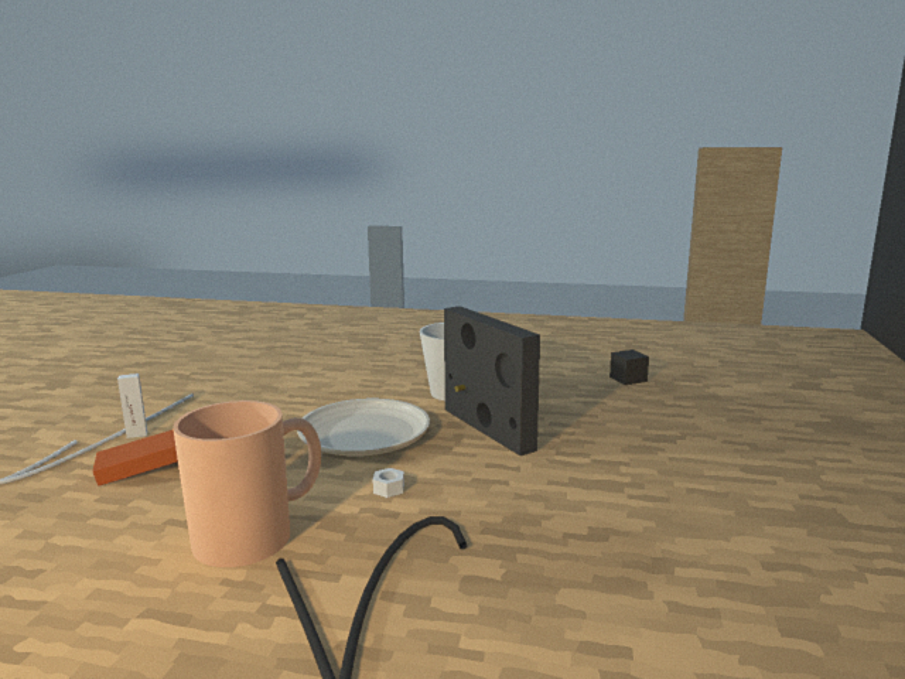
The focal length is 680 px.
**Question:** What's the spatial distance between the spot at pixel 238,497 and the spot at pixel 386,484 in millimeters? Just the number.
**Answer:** 141

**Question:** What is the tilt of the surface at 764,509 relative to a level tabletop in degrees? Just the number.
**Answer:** 0

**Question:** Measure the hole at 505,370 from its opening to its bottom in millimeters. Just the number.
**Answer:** 6

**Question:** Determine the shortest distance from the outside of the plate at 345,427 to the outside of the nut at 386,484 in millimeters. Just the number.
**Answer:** 41

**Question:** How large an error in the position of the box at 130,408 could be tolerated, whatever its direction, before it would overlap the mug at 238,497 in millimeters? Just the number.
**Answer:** 213

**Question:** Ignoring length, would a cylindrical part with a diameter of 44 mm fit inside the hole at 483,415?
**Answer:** No

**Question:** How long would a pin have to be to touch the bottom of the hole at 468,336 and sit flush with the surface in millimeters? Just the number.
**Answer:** 16

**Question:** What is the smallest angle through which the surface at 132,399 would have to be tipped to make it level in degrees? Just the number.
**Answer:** 89

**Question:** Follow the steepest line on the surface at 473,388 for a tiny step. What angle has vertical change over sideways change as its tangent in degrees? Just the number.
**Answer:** 90

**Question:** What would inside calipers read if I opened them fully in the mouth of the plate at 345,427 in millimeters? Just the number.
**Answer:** 130

